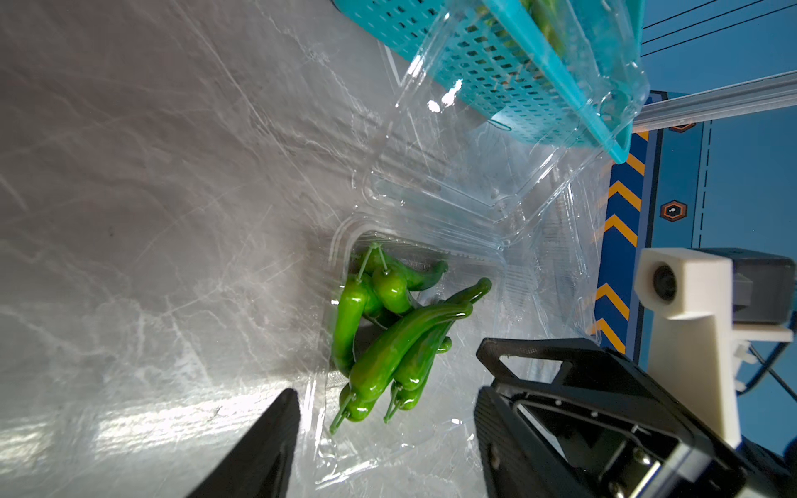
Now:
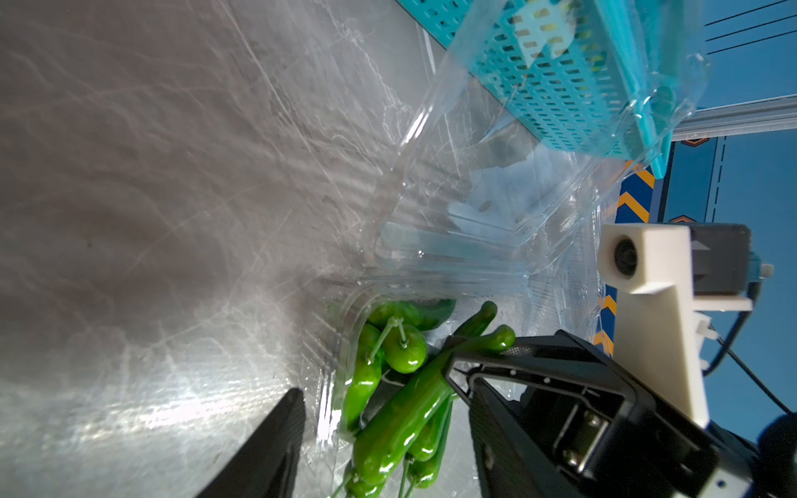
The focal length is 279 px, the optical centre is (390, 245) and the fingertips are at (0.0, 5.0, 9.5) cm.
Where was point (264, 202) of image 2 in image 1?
[248, 199]
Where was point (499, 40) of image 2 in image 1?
[462, 46]
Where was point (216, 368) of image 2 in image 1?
[214, 336]
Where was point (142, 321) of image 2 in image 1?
[152, 295]
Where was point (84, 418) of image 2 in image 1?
[111, 370]
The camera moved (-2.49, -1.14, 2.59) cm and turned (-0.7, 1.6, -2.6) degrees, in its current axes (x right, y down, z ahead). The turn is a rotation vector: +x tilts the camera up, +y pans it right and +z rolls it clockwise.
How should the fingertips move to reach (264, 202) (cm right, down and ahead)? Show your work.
Same point in image 1: (248, 199)
Lens distortion: small
Without the rotation = (248, 199) rotated by (0.7, -1.6, 2.6) degrees = (240, 188)
Parallax in x = 240 - 264 = -24 px
Pixels from centre = 240 - 390 = -150 px
Depth = (focal length · move right - pixels from centre · move ahead) / parallax = (279 · (-2.49) - (-150) · 2.59) / (-24) = (-694.71 - (-388.5)) / (-24) = -306.21 / (-24) = 12.8 cm
Right of the camera ≈ -5.8 cm
Down from the camera ≈ -1.8 cm
From the fingertips = (right, down, depth) - fingertips = (-5.8, -1.8, 12.8) - (0.0, 5.0, 9.5) = (-5.8, -6.8, 3.3) cm
Between the fingers? no
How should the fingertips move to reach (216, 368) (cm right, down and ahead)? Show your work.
Same point in image 1: (214, 336)
Lens distortion: small
Without the rotation = (214, 336) rotated by (0.7, -1.6, 2.6) degrees = (200, 326)
Parallax in y = 326 - 368 = -42 px
Pixels from centre = 326 - 245 = 81 px
Depth = (focal length · move down - pixels from centre · move ahead) / parallax = (279 · (-1.14) - 81 · 2.59) / (-42) = (-318.06 - 209.79) / (-42) = -527.85 / (-42) = 12.6 cm
Right of the camera ≈ -7.9 cm
Down from the camera ≈ 5.2 cm
From the fingertips = (right, down, depth) - fingertips = (-7.9, 5.2, 12.6) - (0.0, 5.0, 9.5) = (-7.9, 0.2, 3.1) cm
Between the fingers? no
